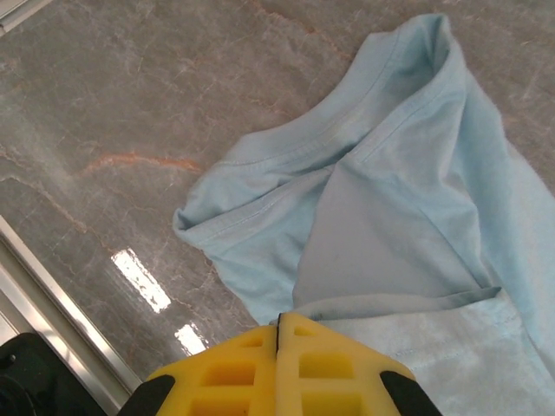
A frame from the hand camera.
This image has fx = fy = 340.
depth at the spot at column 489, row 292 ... 22.2 centimeters
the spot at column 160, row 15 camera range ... 21.9 centimeters
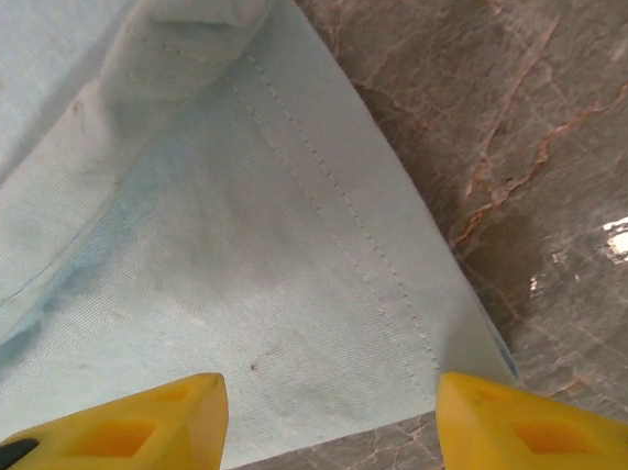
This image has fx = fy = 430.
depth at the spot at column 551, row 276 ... 9.3 centimeters
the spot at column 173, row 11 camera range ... 7.7 centimeters
